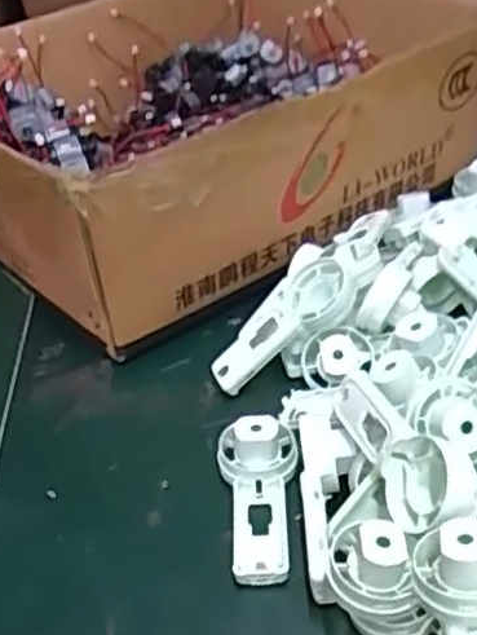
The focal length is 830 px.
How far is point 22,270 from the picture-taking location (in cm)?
56.4

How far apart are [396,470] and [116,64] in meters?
0.526

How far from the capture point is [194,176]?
1.550 feet

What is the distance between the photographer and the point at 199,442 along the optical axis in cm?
44.2

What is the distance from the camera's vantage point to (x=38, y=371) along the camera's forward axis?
50.7 centimetres

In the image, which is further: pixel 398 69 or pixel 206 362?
pixel 398 69

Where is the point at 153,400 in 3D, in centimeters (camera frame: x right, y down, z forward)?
(-5.0, 4.9, 48.2)

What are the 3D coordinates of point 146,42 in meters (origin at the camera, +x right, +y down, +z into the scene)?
(-0.084, -0.250, 0.775)

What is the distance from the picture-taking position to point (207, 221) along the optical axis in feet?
1.631

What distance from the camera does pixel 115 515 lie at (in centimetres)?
40.7

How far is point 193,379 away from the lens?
0.490 meters

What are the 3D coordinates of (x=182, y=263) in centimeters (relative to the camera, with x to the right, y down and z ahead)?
(-3.4, -3.2, 49.9)

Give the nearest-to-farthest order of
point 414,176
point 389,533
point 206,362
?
1. point 389,533
2. point 206,362
3. point 414,176

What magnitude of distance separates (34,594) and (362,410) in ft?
0.561

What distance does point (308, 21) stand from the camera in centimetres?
76.2

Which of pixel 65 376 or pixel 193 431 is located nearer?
pixel 193 431

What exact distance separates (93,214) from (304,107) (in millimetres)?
150

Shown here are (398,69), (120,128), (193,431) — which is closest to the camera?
(193,431)

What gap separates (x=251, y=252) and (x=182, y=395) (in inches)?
4.30

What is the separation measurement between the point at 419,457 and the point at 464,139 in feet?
1.163

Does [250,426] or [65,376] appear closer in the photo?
[250,426]

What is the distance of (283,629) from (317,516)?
5.0 centimetres

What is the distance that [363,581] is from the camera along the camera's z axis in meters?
0.326
